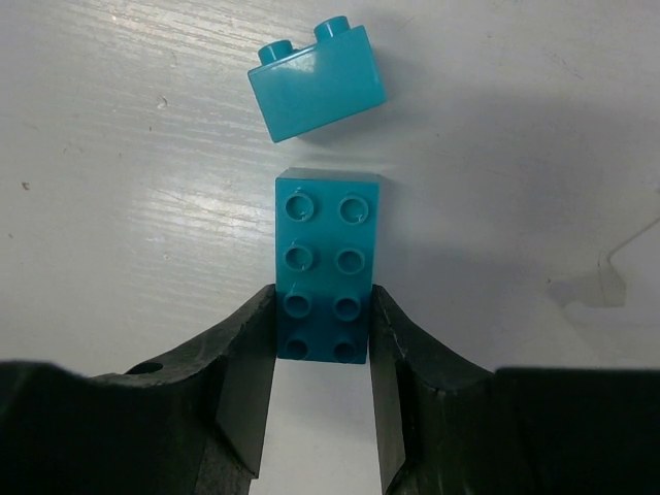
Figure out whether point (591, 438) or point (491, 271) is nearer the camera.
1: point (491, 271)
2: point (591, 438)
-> 2
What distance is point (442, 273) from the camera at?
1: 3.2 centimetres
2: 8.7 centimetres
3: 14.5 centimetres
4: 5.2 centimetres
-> 3
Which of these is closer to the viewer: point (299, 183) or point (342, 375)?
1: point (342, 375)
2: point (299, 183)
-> 2
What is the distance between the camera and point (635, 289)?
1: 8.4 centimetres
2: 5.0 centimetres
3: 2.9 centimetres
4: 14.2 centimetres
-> 4
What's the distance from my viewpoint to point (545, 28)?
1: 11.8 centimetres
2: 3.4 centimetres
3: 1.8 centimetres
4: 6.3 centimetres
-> 1
